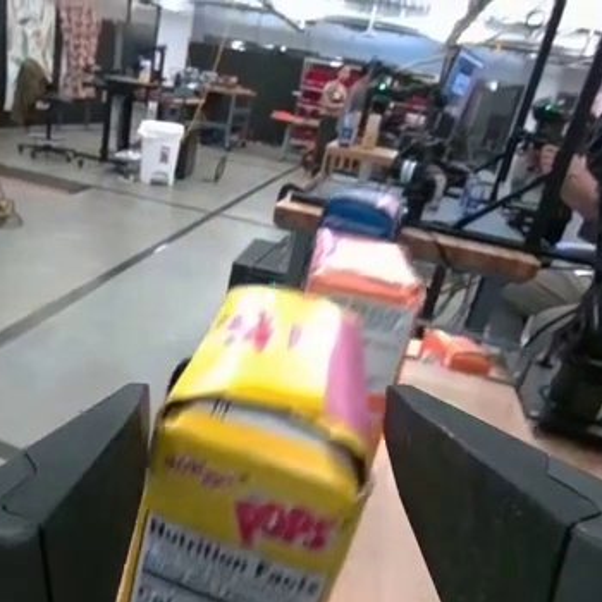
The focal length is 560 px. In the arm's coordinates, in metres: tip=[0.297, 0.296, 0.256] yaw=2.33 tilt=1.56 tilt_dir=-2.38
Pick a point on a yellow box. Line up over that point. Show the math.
Yellow box: pixel (264, 456)
Where the gripper would land: (275, 411)
Offset right in the image ≈ -0.004 m
Offset up in the image ≈ -0.022 m
Image right, in the arm's axes = (cos(yaw), sin(yaw)) = (cos(2.33), sin(2.33)) = (-0.688, 0.725)
Image up, in the arm's axes = (-sin(yaw), cos(yaw)) = (-0.725, -0.688)
Move = offset right × image right + offset up × image up = -0.004 × (-0.688, 0.725) + (-0.022) × (-0.725, -0.688) = (0.019, 0.012) m
Goal = tip + move = (0.297, 0.296) + (0.019, 0.012) = (0.316, 0.308) m
Length of the move = √(0.019² + 0.012²) = 0.022 m
Lined up before moving (within 0.02 m)? 0.022 ≥ 0.02, so no
